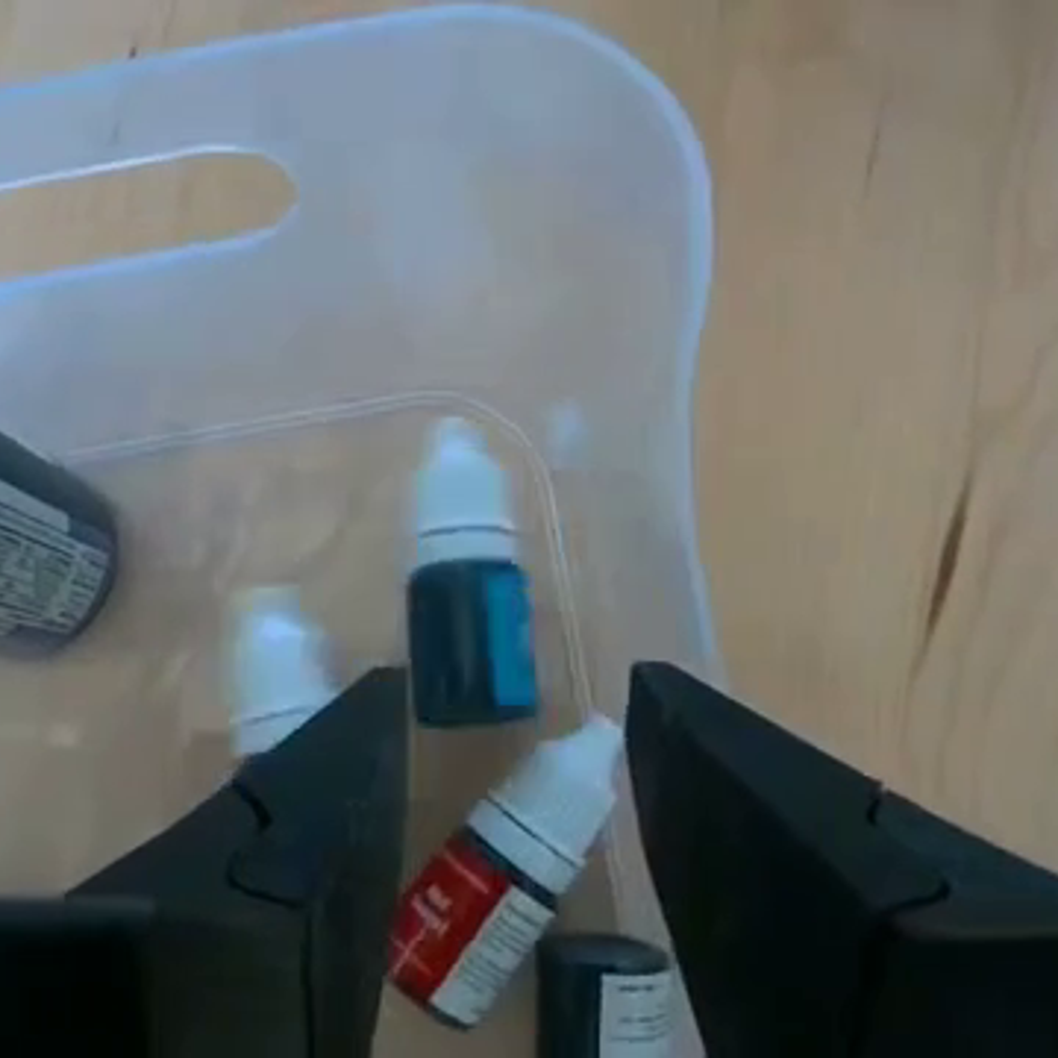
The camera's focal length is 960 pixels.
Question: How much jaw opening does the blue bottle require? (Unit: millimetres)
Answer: I'd put it at 18mm.

